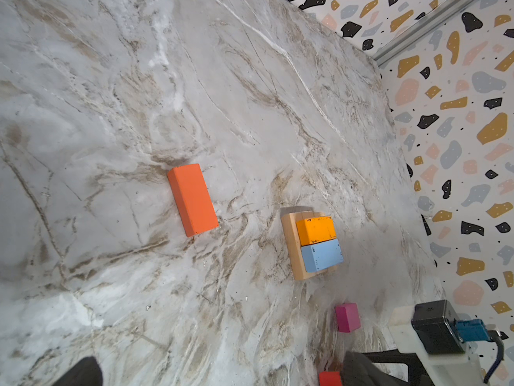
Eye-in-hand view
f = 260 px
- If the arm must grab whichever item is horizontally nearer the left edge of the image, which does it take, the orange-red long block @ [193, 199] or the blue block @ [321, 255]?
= the orange-red long block
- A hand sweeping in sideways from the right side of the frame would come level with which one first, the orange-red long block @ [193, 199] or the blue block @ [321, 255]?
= the blue block
